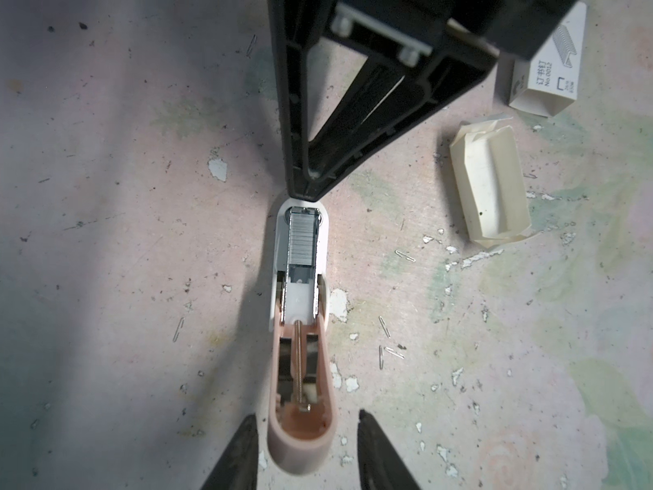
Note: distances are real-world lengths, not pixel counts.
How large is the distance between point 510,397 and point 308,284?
140 mm

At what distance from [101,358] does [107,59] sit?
0.476 feet

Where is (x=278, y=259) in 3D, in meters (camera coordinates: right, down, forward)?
(-0.027, 0.008, 0.145)

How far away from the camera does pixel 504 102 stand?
0.189 m

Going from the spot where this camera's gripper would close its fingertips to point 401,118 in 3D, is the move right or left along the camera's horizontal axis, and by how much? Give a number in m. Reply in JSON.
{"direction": "right", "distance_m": 0.031}

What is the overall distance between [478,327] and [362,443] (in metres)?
0.121

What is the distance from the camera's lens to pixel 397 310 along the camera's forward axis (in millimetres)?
160

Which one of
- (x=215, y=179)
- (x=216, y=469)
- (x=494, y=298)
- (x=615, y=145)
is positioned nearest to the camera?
(x=216, y=469)

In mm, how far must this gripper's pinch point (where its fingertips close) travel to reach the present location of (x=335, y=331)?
64

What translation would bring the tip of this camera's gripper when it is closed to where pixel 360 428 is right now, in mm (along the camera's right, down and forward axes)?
(18, -4, -6)

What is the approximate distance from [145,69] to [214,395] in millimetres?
165

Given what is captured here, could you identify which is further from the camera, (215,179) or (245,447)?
(215,179)

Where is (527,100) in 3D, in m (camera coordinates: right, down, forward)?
(0.118, -0.079, 0.180)

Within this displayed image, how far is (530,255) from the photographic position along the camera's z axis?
0.181m

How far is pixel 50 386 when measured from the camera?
120mm

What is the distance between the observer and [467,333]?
6.59 inches

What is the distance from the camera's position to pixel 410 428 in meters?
0.154

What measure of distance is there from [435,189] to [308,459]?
14.9 cm

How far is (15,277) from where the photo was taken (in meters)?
0.123

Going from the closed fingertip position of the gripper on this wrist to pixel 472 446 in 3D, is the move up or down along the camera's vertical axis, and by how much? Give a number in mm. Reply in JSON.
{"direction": "down", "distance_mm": 53}

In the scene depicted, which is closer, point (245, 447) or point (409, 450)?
point (245, 447)

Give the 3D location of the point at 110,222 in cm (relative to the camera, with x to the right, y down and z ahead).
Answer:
(-11.1, -1.1, 13.5)

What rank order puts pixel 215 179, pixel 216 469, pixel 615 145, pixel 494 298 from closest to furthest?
pixel 216 469 → pixel 215 179 → pixel 494 298 → pixel 615 145

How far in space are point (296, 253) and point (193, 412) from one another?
0.305ft

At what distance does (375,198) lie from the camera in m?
0.165

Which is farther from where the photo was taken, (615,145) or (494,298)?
(615,145)

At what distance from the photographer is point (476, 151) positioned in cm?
17.2
